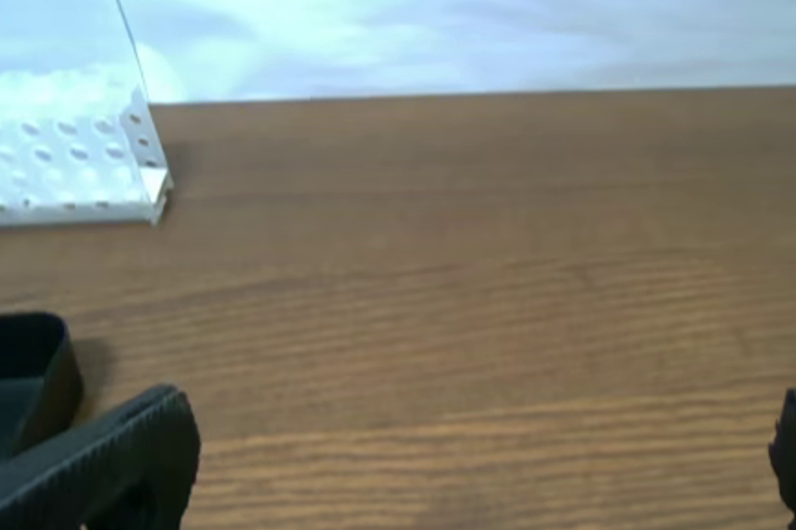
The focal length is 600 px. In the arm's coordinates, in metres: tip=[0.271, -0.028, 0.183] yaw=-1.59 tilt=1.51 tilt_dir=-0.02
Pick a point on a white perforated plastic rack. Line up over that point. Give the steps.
White perforated plastic rack: pixel (19, 149)
Going straight down, the gripper lands: below the image
Gap right in the image ≈ -0.312 m
Gap up in the image ≈ 0.258 m
Image right, in the arm's axes = (cos(yaw), sin(yaw)) = (cos(-1.59), sin(-1.59)) = (-0.019, -1.000)
Image up, in the arm's axes = (-sin(yaw), cos(yaw)) = (1.000, -0.019)
Move = gap right · image right + gap up · image up = -0.312 · (-0.019, -1.000) + 0.258 · (1.000, -0.019) = (0.264, 0.307) m
New position = tip + move = (0.271, -0.028) + (0.264, 0.307) = (0.535, 0.279) m
Length of the move = √(0.264² + 0.307²) = 0.405 m
Lined up before the move (within 0.02 m)? 0.405 ≥ 0.02, so no
